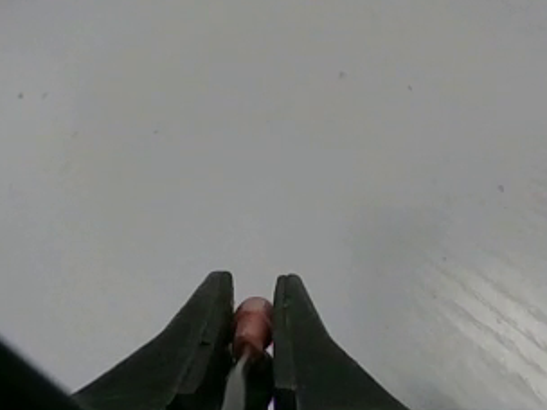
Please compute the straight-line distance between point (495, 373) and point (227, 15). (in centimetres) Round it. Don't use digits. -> twenty centimetres
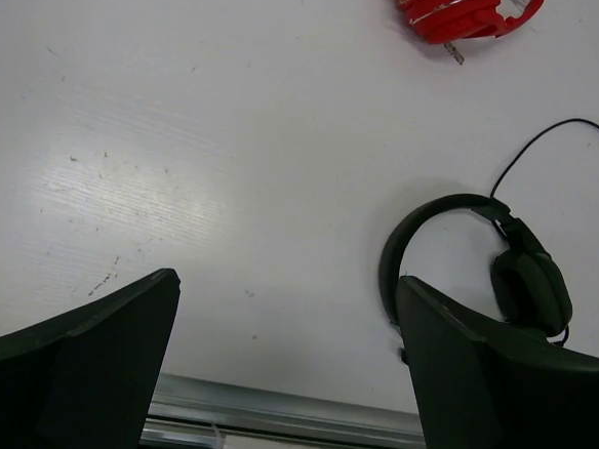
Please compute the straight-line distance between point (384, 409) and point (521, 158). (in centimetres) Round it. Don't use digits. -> thirty-one centimetres
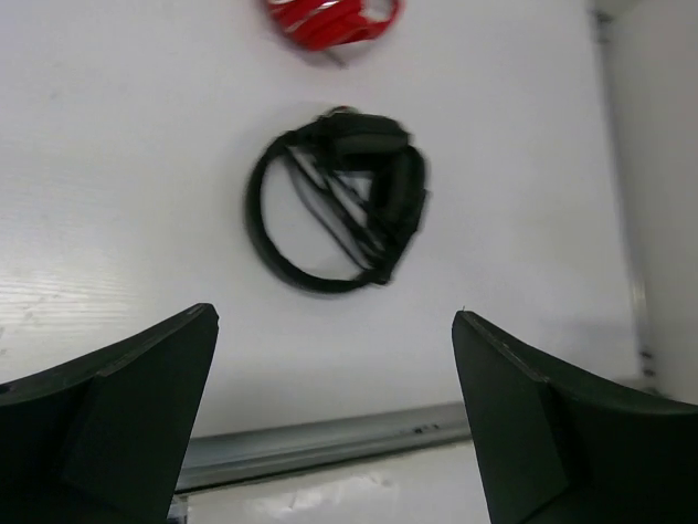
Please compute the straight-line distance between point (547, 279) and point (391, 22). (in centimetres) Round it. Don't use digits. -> thirty-nine centimetres
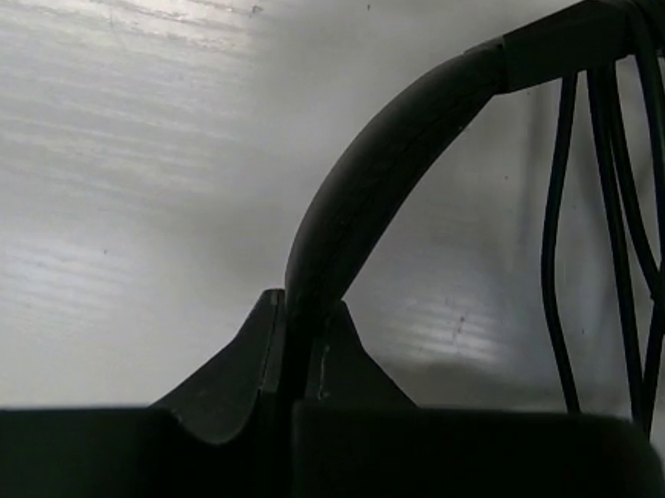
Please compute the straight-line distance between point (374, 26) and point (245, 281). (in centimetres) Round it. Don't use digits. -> eight centimetres
